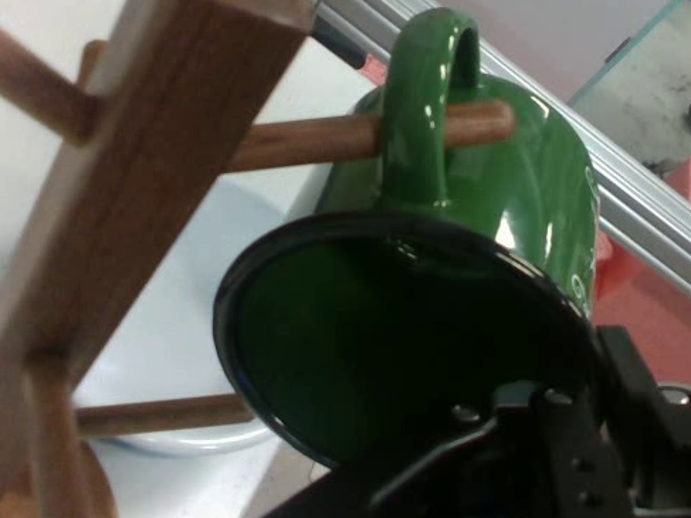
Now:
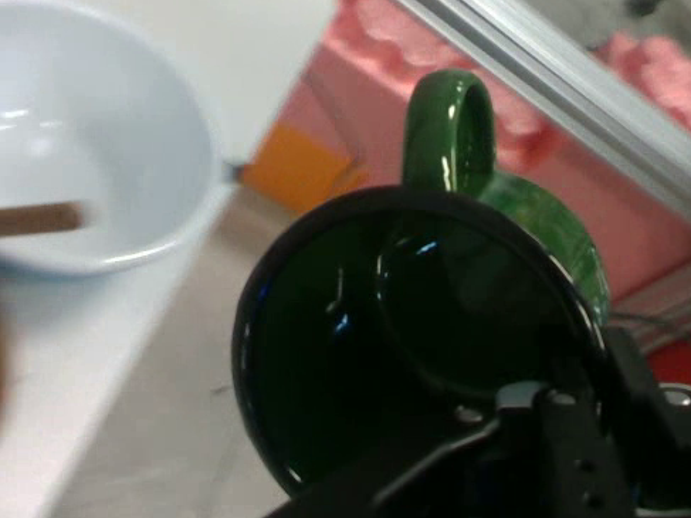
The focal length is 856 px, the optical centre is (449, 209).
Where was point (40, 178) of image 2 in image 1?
[145, 339]
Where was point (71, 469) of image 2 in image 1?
out of view
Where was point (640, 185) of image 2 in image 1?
out of view
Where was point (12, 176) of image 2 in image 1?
[119, 339]
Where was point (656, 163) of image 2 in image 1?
out of view
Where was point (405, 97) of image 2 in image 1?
hidden
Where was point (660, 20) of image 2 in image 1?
out of view
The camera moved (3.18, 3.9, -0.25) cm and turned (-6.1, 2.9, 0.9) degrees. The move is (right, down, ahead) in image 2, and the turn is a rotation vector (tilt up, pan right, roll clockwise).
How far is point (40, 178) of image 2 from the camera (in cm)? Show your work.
In image 1: (145, 339)
Lens distortion: small
With the camera's turn undone = (145, 339) rotated by (6.1, -2.9, -0.9) degrees = (100, 254)
Shift in y = 254 - 178 = 76 px
Pixels from centre = 254 - 209 = 45 px
Depth = (focal length * move down - pixels from centre * move ahead) / shift = (856 * 3.9 - 45 * (-0.25)) / 76 = (3338.4 - (-11.25)) / 76 = 3349.65 / 76 = 44.1 cm
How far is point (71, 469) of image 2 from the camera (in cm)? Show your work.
In image 1: out of view, so can't triangulate
Depth by eye ~ 39.4 cm
